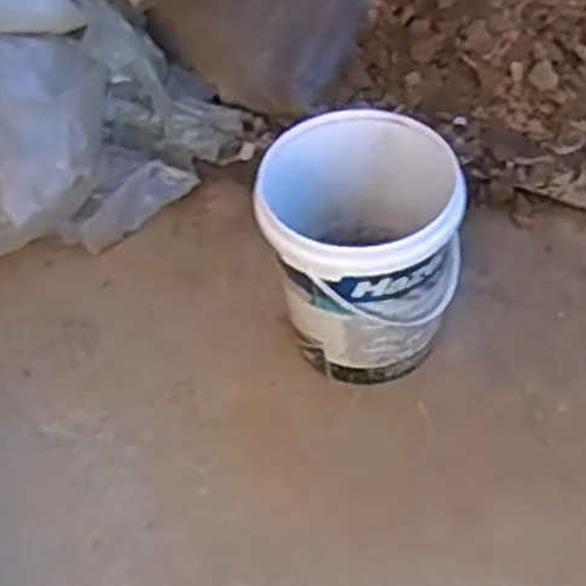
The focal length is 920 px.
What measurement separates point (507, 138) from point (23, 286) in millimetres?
1011

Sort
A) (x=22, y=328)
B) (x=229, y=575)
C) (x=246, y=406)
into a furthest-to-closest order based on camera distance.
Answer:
(x=22, y=328)
(x=246, y=406)
(x=229, y=575)

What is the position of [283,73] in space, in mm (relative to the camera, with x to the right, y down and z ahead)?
(-21, -482, 2001)

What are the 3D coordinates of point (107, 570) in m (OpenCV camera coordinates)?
(-0.274, 0.413, 1.428)

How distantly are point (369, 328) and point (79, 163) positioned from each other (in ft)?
2.213

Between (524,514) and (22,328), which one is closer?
(524,514)

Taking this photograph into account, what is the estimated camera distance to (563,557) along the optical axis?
137.3cm

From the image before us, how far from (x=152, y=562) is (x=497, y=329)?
2.306 ft

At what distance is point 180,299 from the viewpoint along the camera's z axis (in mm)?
1755

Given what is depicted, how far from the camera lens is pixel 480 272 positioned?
5.662 ft

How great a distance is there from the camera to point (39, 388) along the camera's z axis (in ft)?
5.486

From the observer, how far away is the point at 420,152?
145.0cm

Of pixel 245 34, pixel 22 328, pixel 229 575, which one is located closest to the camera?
pixel 229 575

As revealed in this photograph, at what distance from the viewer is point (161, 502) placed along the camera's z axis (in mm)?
1485

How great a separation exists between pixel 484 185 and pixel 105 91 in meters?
0.810

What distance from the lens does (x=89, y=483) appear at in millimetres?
1533

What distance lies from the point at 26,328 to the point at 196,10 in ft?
2.465

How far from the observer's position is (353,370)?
1.577 meters

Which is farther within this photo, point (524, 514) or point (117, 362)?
point (117, 362)

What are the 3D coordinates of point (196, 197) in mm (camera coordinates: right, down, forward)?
(-199, -199, 1929)

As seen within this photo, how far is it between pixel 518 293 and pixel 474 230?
0.153m

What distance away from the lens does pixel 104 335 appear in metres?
1.740

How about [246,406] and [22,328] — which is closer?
[246,406]
